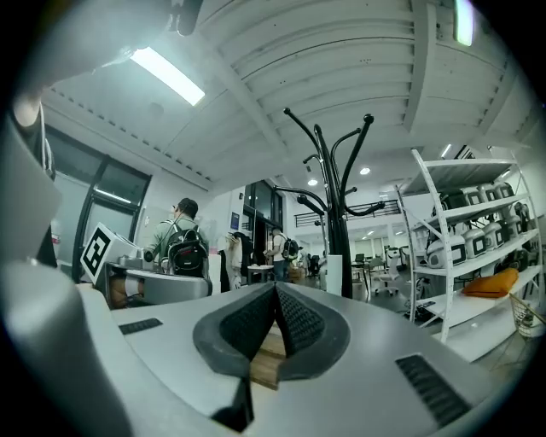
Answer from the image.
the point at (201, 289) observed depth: 124 mm
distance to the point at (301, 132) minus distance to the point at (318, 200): 1253 mm
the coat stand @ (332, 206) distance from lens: 325 mm
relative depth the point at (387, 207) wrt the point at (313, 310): 4389 mm
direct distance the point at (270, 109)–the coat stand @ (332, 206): 1629 mm
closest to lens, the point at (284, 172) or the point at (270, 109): The point at (270, 109)
